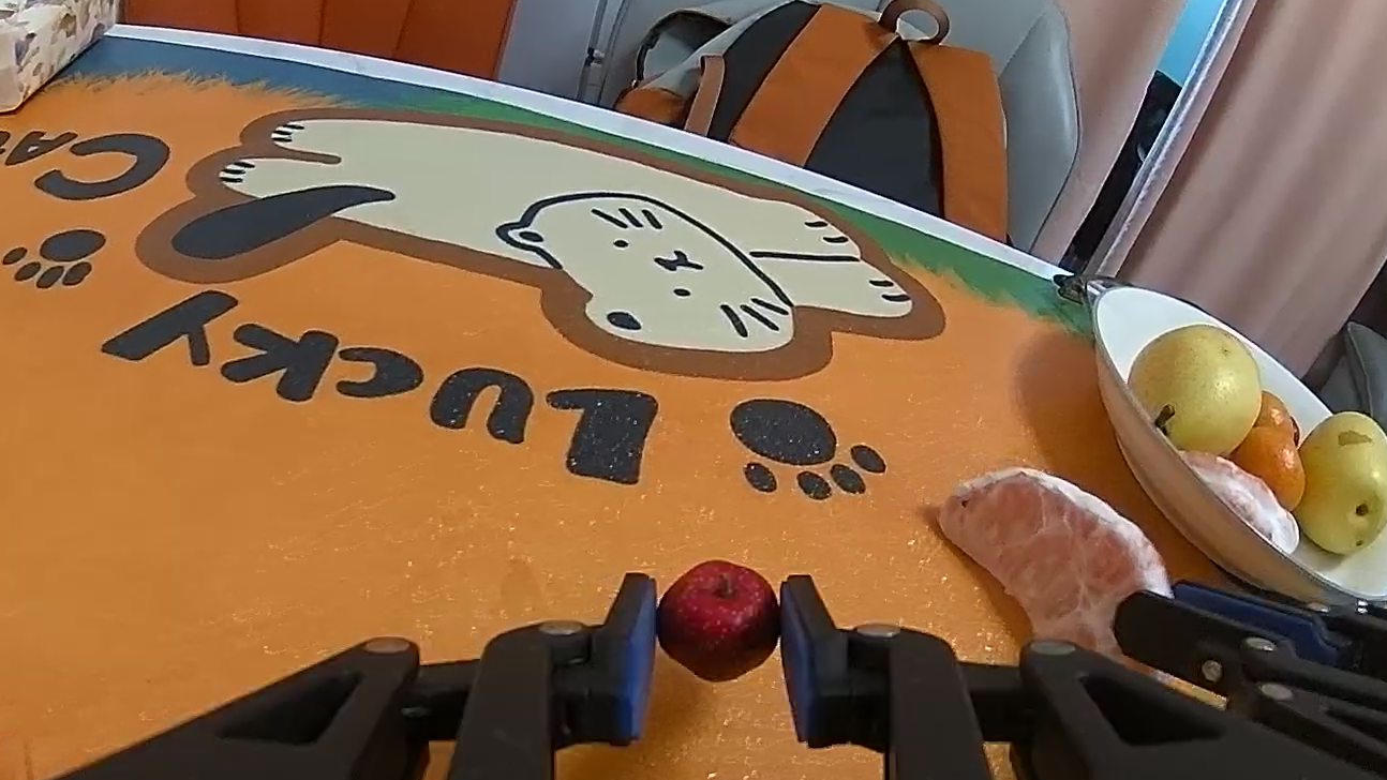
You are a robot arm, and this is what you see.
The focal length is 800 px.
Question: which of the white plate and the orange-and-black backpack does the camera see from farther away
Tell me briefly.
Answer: The orange-and-black backpack, by depth.

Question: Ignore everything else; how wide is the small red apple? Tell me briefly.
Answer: It measures about 2.2 cm.

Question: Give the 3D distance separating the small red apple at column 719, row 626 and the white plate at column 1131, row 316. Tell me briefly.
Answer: My estimate is 31.5 cm.

